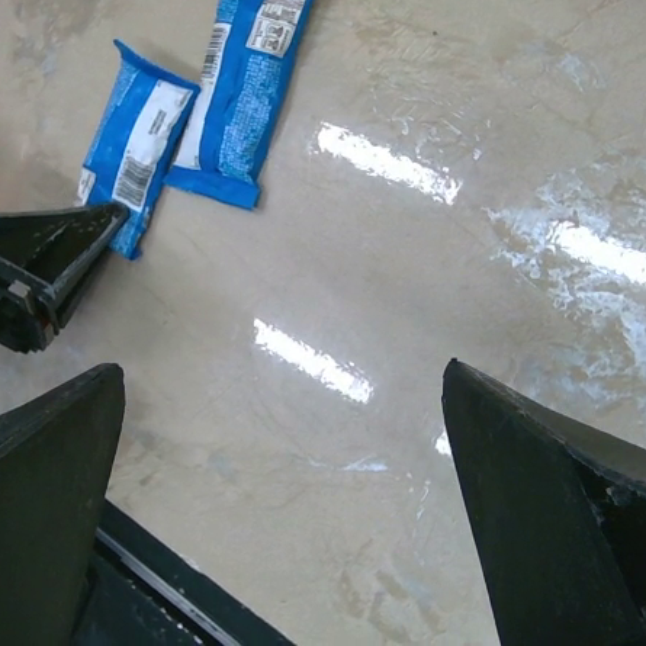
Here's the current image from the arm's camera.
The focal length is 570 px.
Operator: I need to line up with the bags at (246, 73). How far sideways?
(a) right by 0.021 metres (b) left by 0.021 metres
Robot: b
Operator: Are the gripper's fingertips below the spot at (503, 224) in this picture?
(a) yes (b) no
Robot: a
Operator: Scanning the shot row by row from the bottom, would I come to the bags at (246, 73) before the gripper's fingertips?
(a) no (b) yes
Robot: a
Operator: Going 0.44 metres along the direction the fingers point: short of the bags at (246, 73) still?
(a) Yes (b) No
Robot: b
